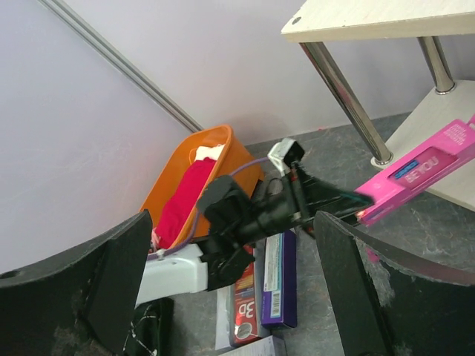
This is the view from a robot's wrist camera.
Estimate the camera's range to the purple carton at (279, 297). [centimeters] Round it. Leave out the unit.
51
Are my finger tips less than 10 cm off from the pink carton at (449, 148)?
nope
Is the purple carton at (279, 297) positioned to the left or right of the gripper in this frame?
right
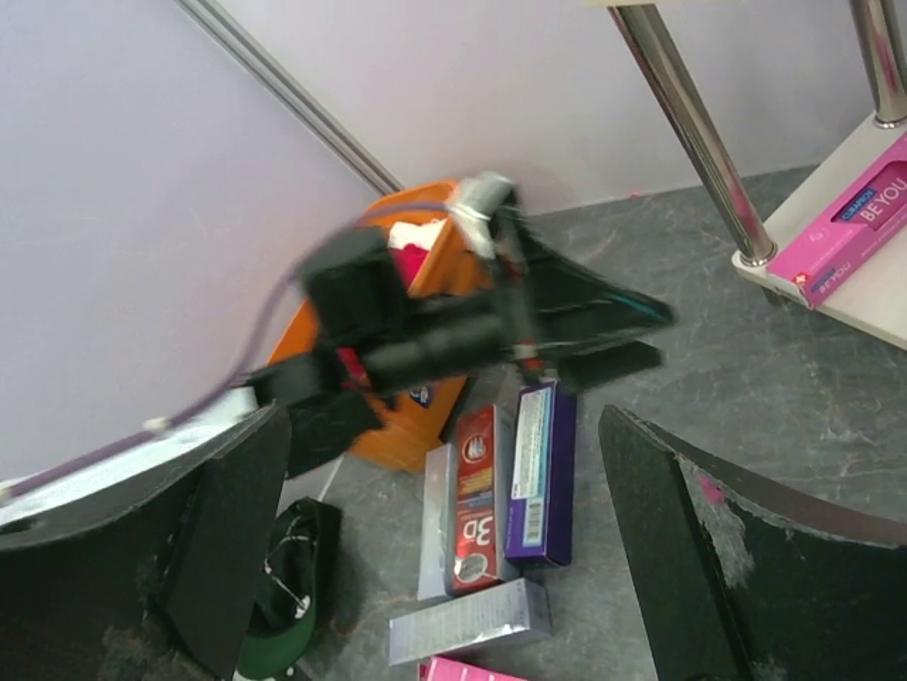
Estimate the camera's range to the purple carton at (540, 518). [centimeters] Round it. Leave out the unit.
52
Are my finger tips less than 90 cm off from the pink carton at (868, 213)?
yep
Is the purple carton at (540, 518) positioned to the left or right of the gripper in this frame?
right
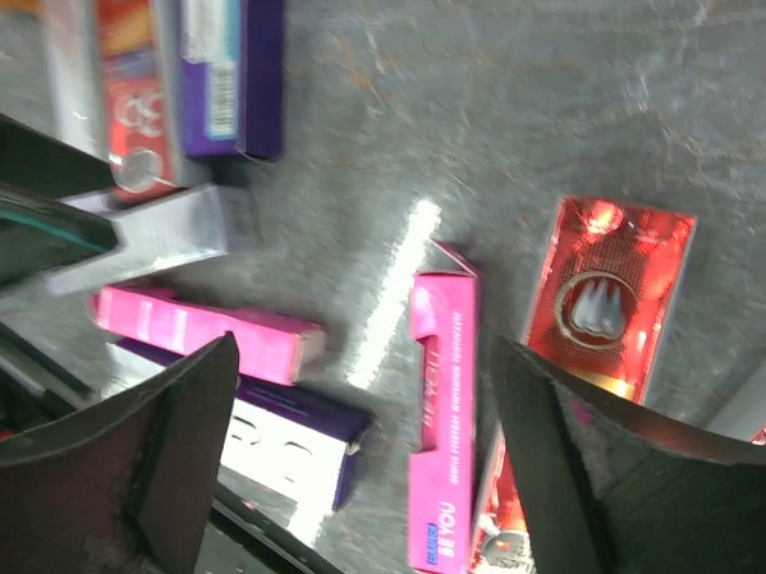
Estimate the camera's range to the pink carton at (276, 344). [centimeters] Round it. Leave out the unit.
29
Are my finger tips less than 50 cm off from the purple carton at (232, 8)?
yep
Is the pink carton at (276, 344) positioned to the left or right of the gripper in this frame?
left
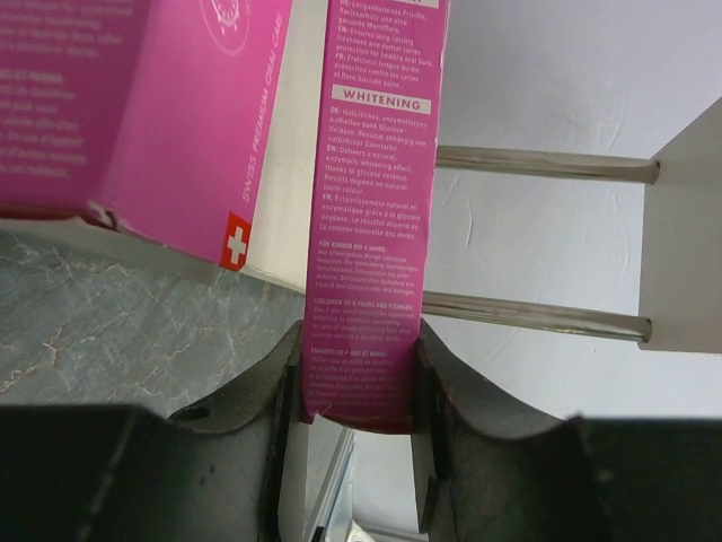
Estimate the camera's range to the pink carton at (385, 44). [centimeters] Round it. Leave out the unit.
11
